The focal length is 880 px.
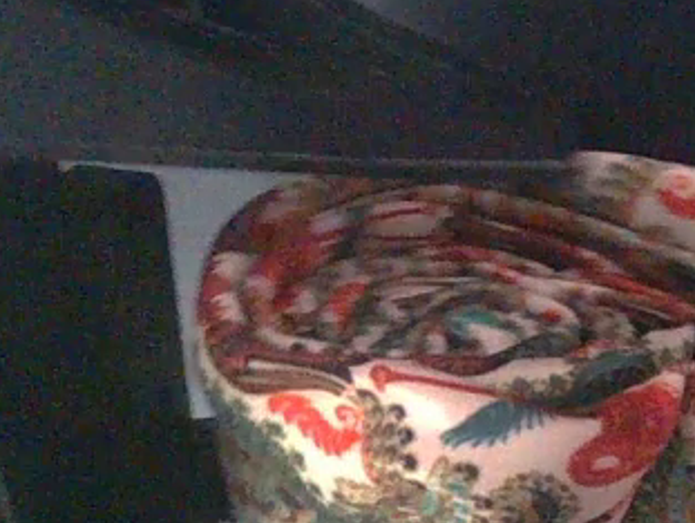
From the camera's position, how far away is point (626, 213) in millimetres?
97

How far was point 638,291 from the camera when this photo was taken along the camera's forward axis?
0.294 ft

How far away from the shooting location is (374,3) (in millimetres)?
139

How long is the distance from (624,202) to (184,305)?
16.3 centimetres

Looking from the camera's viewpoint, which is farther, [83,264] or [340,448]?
[83,264]

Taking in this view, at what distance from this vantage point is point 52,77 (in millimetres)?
94

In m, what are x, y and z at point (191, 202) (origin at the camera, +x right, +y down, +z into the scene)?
(-0.037, -0.014, 0.224)

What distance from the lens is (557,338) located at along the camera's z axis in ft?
0.27

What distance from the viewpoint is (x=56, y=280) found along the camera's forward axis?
5.70 inches

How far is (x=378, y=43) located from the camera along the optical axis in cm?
10.3

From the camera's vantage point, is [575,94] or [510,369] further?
[575,94]

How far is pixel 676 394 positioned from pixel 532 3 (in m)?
0.06

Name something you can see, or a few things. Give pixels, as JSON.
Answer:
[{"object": "speckled tie", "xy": [512, 365]}]

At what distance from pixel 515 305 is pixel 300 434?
0.02 meters

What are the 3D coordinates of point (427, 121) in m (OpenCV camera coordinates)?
(0.009, -0.015, 0.098)

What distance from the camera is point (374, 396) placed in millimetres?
77

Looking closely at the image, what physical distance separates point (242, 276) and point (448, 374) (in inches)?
1.34
